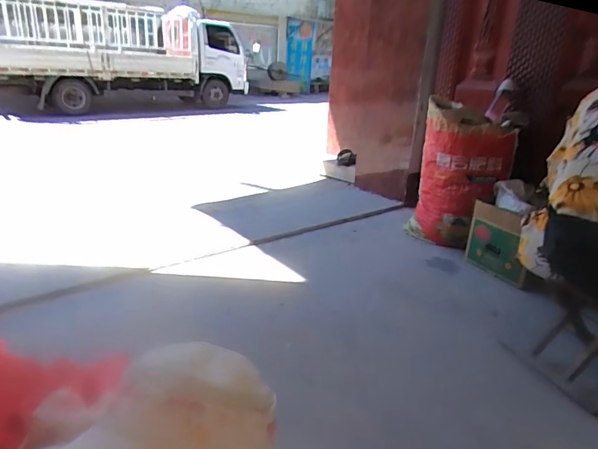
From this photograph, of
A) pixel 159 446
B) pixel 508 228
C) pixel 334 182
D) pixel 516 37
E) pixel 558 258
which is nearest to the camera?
pixel 159 446

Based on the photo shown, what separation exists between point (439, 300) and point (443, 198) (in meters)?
0.509

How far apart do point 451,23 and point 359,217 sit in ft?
3.259

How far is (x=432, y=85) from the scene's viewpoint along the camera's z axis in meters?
2.019

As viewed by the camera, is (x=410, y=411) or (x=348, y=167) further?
(x=348, y=167)

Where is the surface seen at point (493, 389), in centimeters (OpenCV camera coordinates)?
(50.5, 42.8, 109.2)

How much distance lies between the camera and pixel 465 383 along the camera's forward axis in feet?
3.687

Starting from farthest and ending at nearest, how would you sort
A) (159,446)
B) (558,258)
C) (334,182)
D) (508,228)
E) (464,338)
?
(334,182)
(508,228)
(464,338)
(558,258)
(159,446)

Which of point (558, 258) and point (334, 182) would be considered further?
point (334, 182)

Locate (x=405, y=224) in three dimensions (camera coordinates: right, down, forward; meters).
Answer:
(0.519, 0.001, 2.049)

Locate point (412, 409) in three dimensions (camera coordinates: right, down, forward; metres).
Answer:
(0.288, 0.470, 1.069)

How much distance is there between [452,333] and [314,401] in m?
0.506

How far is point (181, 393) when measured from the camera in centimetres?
38.5

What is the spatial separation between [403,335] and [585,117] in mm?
771

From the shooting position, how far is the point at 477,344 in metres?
1.258

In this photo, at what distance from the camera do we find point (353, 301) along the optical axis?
1.555 metres

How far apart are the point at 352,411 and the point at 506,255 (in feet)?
2.989

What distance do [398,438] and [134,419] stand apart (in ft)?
2.786

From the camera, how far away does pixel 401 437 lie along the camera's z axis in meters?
1.034

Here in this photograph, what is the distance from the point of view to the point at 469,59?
6.424 feet

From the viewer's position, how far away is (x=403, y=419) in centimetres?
105.4

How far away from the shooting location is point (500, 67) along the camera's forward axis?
1846 mm

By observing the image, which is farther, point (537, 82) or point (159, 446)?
point (537, 82)
